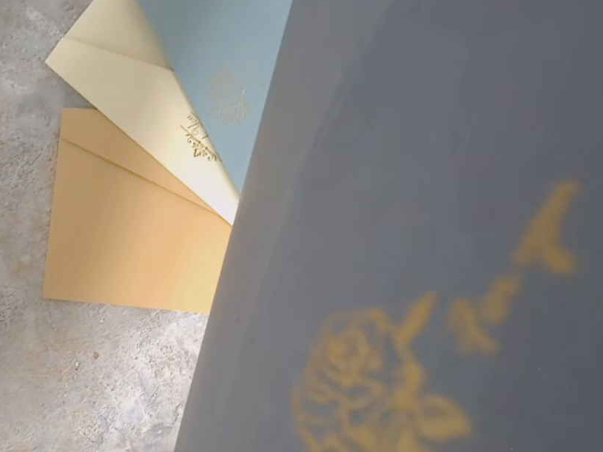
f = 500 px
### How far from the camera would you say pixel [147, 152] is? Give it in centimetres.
28.0 centimeters

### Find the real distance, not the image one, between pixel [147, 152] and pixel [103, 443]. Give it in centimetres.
15.7 centimeters

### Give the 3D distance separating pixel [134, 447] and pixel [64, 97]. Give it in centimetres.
19.5 centimeters

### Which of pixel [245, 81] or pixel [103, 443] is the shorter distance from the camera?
Pixel [103, 443]

